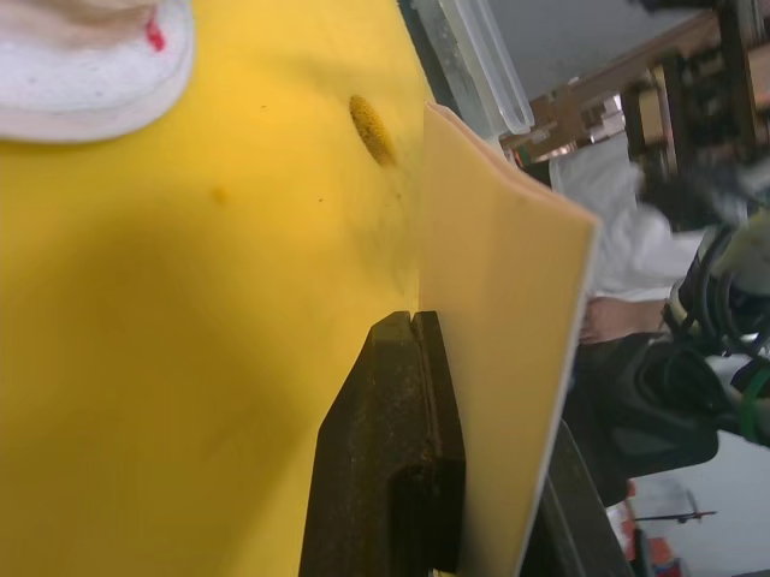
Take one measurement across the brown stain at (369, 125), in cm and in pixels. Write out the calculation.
Real size ≈ 4.0 cm
Opposite edges: (354, 95), (389, 164)
Apparent size = √((389 − 354)² + (164 − 95)²) = 77 px
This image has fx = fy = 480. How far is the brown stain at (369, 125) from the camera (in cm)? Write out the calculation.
Depth = focal length × real size ÷ apparent size = 480 × 4.0 ÷ 77 = 24.9 cm
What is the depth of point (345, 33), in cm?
26.0
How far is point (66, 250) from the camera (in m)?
0.10
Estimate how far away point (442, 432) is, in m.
0.06
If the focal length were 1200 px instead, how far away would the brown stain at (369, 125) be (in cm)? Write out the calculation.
Depth = focal length × real size ÷ apparent size = 1200 × 4.0 ÷ 77 = 62.3 cm
